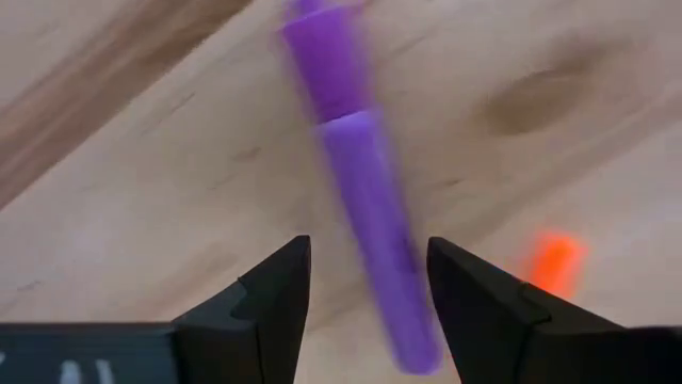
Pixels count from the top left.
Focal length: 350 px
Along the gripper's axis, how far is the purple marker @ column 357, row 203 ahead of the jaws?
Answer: It's 5 mm.
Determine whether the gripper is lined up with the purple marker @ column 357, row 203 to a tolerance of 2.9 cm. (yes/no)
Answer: Yes.
